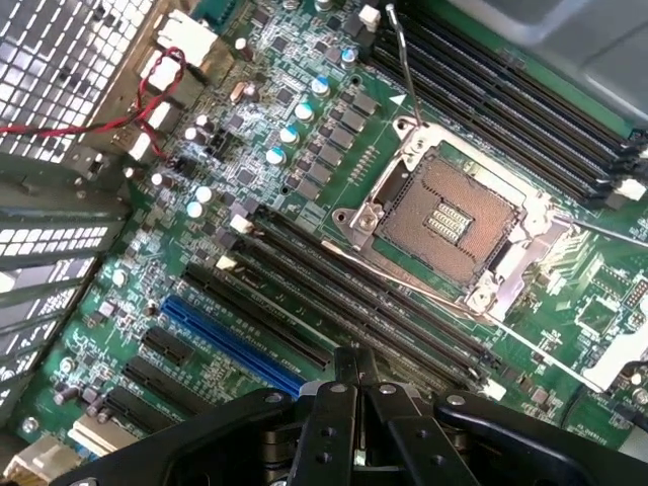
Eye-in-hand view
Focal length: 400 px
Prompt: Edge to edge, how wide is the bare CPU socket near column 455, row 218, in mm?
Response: The bare CPU socket near column 455, row 218: about 58 mm.

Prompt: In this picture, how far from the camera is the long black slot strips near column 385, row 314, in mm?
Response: It's 205 mm away.

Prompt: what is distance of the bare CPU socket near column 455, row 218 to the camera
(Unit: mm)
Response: About 204 mm.

